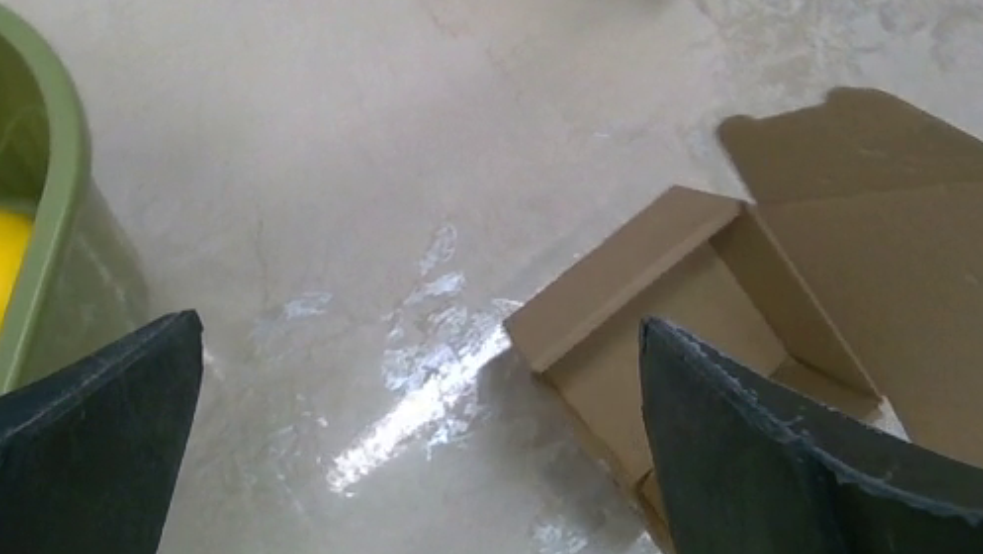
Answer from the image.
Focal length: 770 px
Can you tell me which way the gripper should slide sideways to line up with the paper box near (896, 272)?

right

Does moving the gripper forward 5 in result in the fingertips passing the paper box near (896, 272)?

yes

